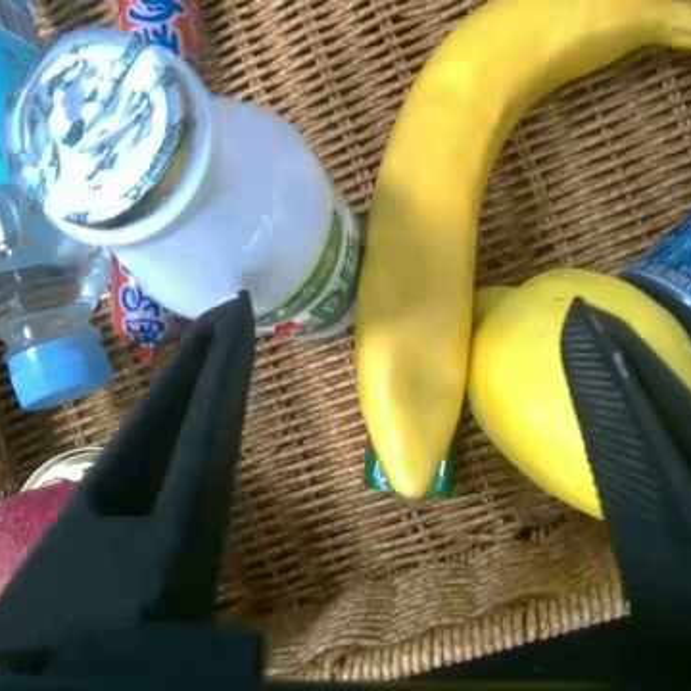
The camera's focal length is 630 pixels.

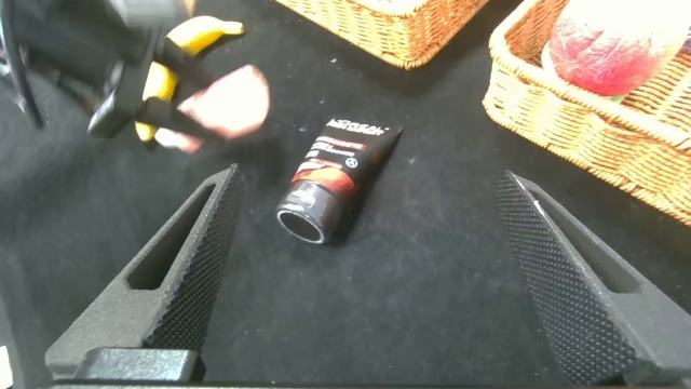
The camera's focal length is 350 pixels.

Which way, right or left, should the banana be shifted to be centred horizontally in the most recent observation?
right
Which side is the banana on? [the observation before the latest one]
right
